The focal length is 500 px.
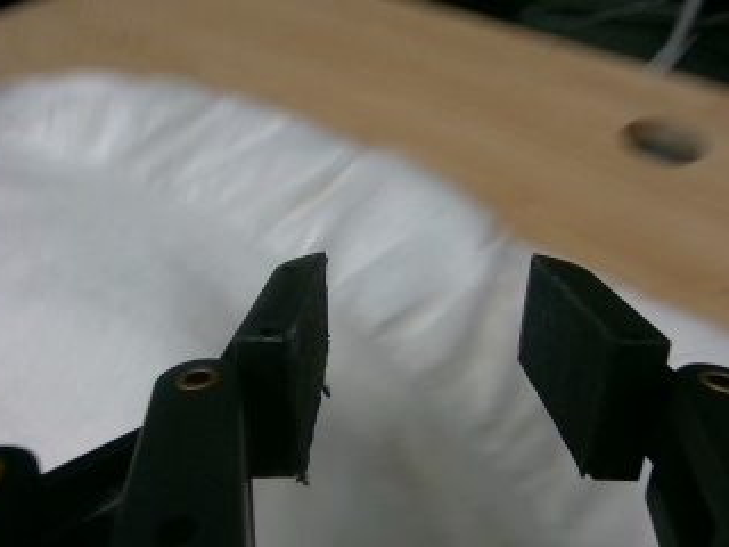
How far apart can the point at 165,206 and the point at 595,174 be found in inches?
9.87

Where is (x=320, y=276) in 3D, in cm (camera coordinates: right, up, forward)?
(-0.9, -0.1, 10.3)

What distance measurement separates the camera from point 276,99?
35.1cm

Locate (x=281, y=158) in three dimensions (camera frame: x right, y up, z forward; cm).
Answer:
(-5.1, 7.1, 30.5)

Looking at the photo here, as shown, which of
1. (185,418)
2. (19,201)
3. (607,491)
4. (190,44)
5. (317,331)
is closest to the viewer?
(185,418)

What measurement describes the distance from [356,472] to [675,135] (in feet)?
0.963

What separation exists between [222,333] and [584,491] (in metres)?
0.157

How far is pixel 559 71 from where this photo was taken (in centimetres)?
36.8

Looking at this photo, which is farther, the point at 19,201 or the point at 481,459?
the point at 19,201

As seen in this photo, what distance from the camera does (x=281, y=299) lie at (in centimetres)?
8.5

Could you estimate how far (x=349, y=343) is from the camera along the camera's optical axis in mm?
216

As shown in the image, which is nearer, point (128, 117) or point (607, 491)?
point (607, 491)

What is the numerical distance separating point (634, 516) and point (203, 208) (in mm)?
245

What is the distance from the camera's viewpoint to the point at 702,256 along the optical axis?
246 millimetres

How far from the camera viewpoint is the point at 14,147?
0.323 m

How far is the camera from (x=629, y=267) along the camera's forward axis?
242 millimetres

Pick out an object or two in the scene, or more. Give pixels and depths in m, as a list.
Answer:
- garment [103,229]: 0.271 m

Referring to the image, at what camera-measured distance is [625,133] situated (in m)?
0.316
